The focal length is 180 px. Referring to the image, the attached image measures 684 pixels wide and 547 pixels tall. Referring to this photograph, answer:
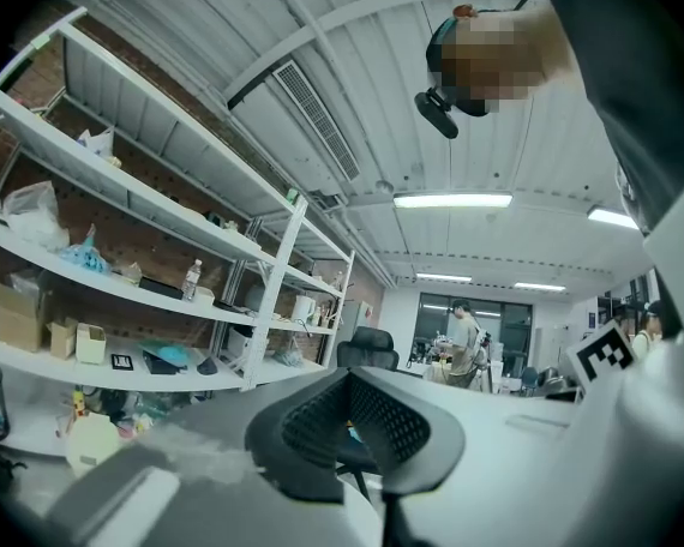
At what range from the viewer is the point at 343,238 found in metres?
2.876

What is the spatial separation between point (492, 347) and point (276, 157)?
5443 millimetres

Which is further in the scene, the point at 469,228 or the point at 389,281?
the point at 389,281

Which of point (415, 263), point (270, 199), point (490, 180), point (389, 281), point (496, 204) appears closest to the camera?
point (270, 199)

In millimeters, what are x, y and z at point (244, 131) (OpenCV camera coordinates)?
(-865, -1266, 1253)

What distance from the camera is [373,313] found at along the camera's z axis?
463.1 cm

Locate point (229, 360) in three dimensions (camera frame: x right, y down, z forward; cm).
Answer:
(-91.6, 71.1, 125.9)

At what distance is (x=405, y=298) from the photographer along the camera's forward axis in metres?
5.044

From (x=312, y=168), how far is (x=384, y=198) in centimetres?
95.5

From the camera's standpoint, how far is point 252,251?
101.1cm

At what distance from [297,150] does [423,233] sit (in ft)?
7.532

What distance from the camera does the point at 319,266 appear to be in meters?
2.601

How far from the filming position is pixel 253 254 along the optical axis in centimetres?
102.2

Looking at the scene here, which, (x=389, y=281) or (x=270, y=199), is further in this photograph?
(x=389, y=281)

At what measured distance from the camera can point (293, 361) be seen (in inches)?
58.44

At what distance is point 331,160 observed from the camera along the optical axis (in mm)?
1632

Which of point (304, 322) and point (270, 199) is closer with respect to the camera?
point (270, 199)

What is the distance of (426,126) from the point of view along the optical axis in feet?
4.106

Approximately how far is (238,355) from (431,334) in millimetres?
4724

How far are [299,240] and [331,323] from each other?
1039 millimetres

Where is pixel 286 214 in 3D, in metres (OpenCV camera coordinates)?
(-0.439, -0.469, 1.358)

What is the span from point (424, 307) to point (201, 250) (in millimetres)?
5140

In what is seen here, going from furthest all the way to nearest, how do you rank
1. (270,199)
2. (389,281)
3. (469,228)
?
(389,281) → (469,228) → (270,199)
